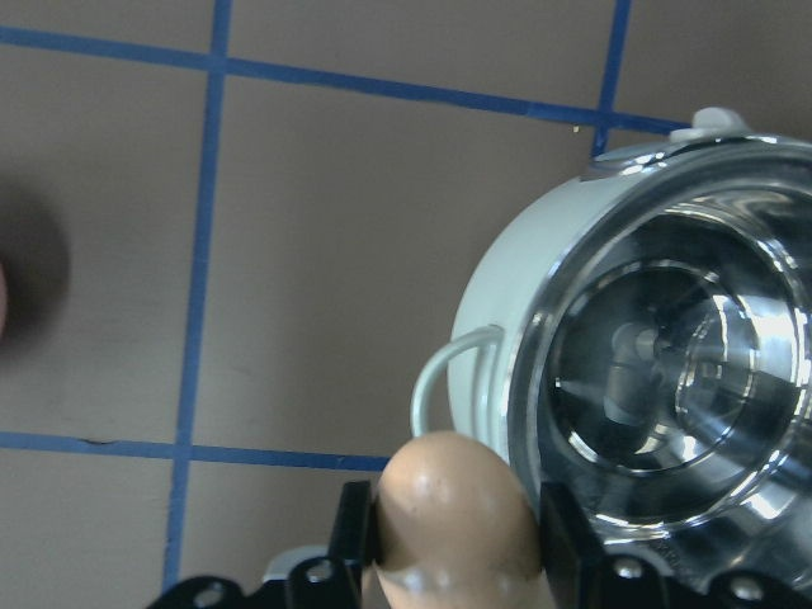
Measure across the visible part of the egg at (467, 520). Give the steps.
Physical span ~ 4.0 cm
Edges: (377, 520), (534, 520)
Span in the image = 534 - 377 = 157 px
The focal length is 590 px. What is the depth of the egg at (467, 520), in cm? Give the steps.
Distance = focal length * physical span / span in the image = 590 * 4.0 / 157 = 15.0 cm
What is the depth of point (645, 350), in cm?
36.6
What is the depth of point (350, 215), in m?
0.369
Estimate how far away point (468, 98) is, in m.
0.368
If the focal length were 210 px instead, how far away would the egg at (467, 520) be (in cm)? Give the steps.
Distance = focal length * physical span / span in the image = 210 * 4.0 / 157 = 5.4 cm
